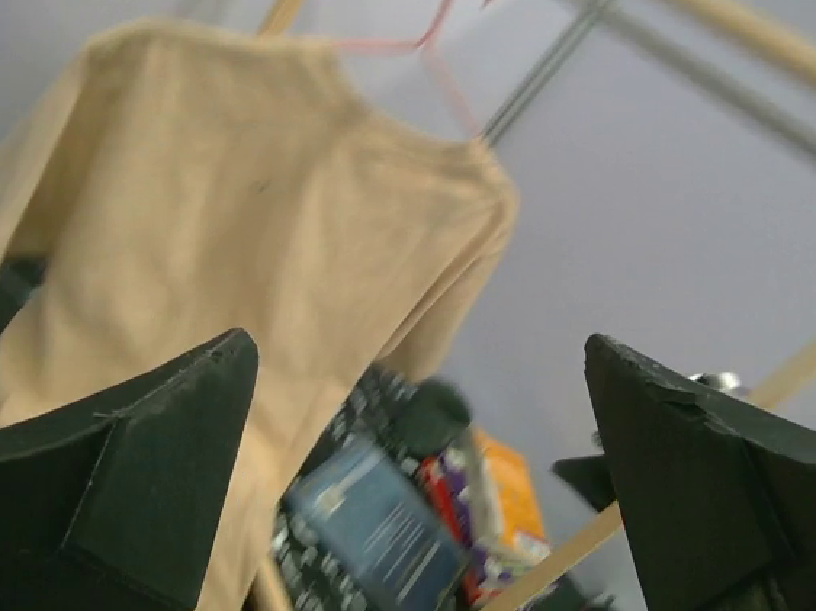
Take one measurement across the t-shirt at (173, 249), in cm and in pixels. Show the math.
Real size ≈ 39.8 cm
Endpoints: (16, 130), (352, 386)
Apparent size = √((352 - 16)² + (386 - 130)²) = 422 px
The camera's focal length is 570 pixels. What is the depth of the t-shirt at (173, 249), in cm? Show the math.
Distance = focal length · real size / apparent size = 570 · 39.8 / 422 = 53.8 cm
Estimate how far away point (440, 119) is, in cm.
104.5
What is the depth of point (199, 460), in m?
0.111
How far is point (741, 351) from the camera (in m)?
0.826
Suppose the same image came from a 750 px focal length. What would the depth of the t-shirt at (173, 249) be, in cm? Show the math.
Distance = focal length · real size / apparent size = 750 · 39.8 / 422 = 70.7 cm
